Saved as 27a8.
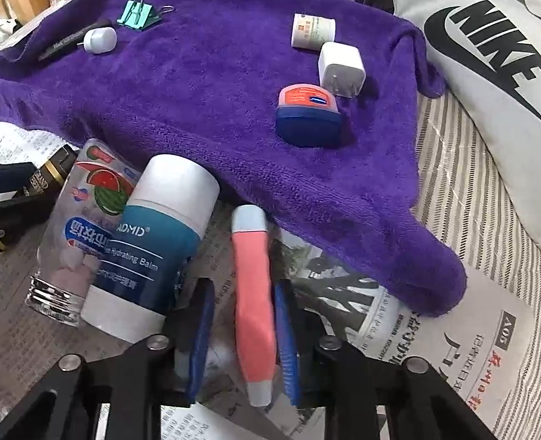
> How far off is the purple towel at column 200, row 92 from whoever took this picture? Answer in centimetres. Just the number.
16.8
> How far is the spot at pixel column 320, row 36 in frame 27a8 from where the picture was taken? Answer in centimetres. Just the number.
18.1
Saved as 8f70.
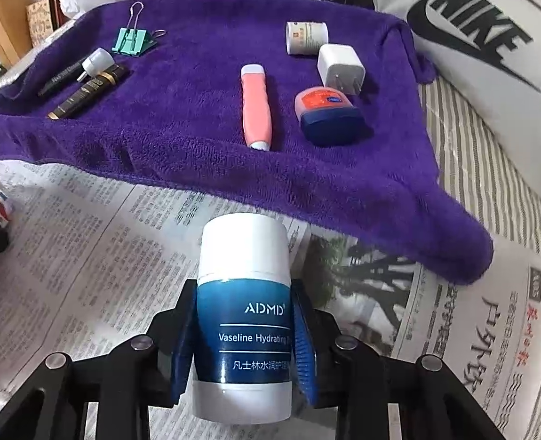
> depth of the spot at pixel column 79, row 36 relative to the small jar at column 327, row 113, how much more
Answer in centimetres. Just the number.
6.9
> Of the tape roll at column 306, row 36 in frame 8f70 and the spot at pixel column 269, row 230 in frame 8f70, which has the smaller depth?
spot at pixel column 269, row 230 in frame 8f70
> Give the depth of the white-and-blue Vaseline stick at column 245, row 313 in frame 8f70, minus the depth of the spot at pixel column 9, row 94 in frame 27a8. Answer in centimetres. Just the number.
-3.8
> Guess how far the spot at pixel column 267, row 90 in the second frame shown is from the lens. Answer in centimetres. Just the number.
18.6
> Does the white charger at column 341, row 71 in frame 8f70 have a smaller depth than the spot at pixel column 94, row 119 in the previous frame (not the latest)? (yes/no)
No.
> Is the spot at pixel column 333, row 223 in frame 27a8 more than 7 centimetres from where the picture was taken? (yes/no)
Yes.
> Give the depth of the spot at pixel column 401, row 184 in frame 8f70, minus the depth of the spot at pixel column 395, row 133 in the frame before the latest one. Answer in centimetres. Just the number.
-2.3
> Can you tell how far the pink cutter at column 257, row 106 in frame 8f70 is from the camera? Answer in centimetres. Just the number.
16.1
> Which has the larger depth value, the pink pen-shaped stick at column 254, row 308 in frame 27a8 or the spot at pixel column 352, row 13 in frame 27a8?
spot at pixel column 352, row 13 in frame 27a8
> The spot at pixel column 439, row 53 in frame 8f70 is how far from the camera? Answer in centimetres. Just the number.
19.2
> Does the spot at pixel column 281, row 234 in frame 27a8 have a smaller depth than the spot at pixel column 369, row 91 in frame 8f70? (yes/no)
Yes.
